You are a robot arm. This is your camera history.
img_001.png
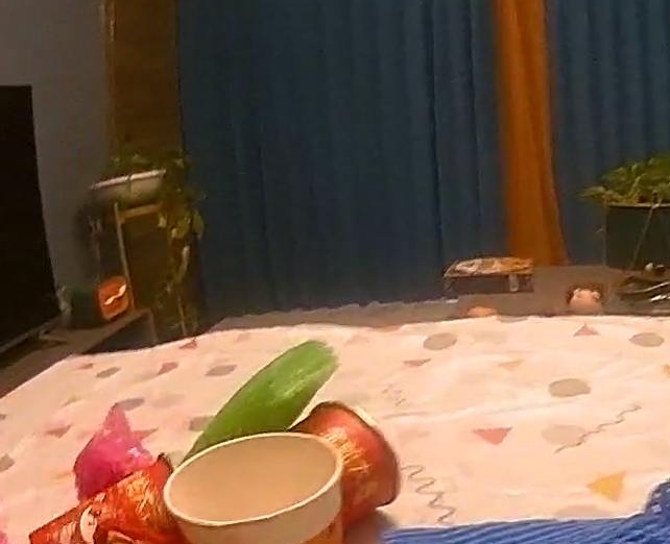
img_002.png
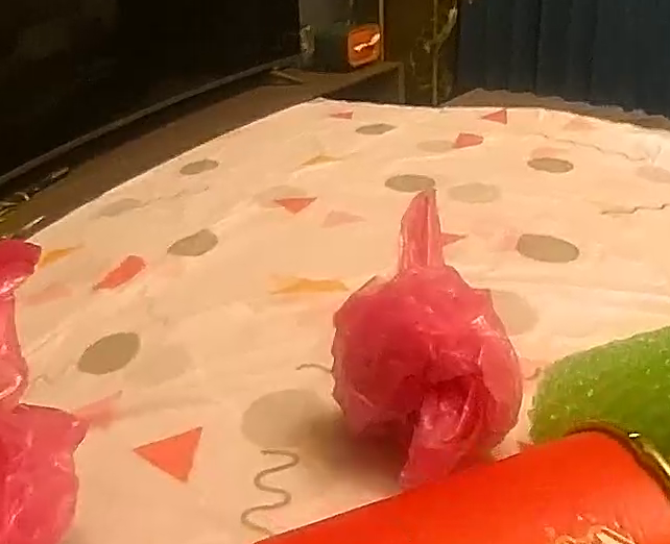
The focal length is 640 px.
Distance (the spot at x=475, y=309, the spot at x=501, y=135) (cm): 34.3
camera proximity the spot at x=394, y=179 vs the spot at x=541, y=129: spot at x=394, y=179
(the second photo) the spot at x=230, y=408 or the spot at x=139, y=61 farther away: spot at x=139, y=61
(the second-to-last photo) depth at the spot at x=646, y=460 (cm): 34.4
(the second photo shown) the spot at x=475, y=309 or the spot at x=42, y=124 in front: spot at x=475, y=309
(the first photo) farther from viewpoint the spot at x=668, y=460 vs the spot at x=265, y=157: spot at x=265, y=157
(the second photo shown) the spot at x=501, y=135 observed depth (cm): 49.6
